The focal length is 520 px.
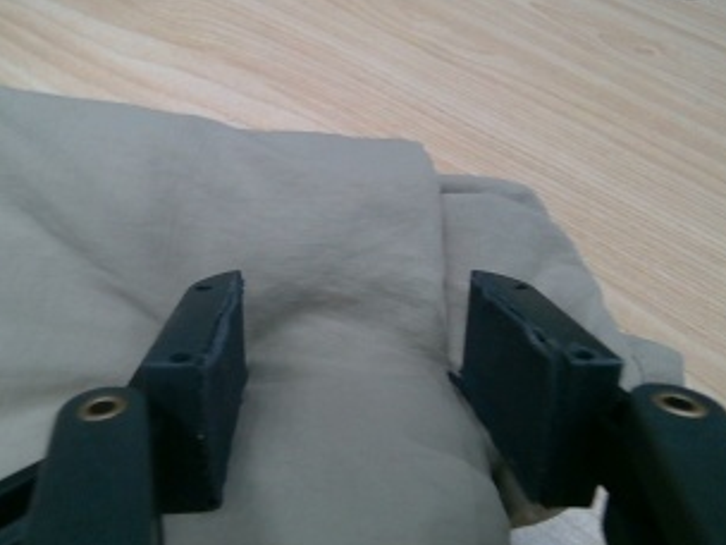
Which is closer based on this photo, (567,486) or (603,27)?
(567,486)

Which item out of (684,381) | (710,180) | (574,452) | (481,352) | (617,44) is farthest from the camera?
(617,44)

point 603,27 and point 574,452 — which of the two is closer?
point 574,452

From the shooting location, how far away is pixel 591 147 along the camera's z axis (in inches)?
8.78

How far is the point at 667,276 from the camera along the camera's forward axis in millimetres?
188

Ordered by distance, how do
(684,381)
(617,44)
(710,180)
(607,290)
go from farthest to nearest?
(617,44) > (710,180) > (607,290) > (684,381)

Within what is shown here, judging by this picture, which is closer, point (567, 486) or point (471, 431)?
point (567, 486)

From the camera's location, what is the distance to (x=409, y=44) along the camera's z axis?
245mm

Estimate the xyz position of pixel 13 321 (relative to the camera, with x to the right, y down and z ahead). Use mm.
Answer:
(-86, 12, 119)

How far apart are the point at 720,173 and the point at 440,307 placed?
15.7 cm

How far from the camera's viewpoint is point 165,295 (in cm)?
14.0

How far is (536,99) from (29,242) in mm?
207

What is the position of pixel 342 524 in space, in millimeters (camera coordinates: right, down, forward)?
(-4, 45, 92)

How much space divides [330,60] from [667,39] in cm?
18.6

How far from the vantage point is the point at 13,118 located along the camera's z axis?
0.553ft

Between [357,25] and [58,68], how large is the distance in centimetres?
13.3

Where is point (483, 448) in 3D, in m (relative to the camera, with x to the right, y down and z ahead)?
(0.025, 0.036, 0.110)

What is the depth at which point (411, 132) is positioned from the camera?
209 mm

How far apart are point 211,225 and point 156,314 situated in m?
0.036

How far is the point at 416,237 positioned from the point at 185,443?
112mm

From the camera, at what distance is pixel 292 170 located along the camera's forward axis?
0.177 meters

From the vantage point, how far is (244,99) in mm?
201

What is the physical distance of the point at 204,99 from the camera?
197mm
